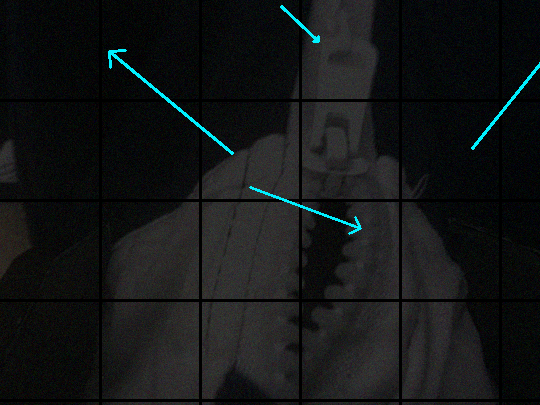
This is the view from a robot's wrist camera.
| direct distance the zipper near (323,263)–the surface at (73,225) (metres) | 0.053 |
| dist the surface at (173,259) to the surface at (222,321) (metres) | 0.019 |
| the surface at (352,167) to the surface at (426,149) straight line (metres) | 0.027 |
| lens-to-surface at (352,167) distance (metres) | 0.082 |
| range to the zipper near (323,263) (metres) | 0.076 |
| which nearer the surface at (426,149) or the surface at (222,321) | surface at (222,321) |
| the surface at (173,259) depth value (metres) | 0.085 |
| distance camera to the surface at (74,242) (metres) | 0.082 |
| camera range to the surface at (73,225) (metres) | 0.097 |
